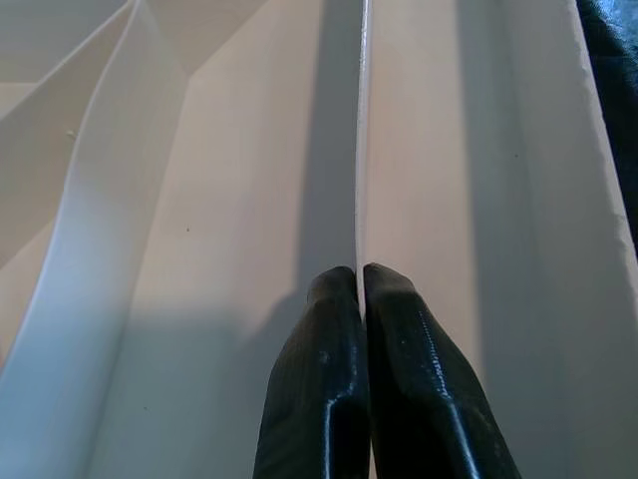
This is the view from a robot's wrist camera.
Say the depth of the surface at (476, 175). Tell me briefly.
12.2 centimeters or so.

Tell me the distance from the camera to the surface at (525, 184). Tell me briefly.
Roughly 11.7 centimeters from the viewpoint.

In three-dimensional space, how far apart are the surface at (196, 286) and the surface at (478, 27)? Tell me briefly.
Straight line: 13.6 centimeters.

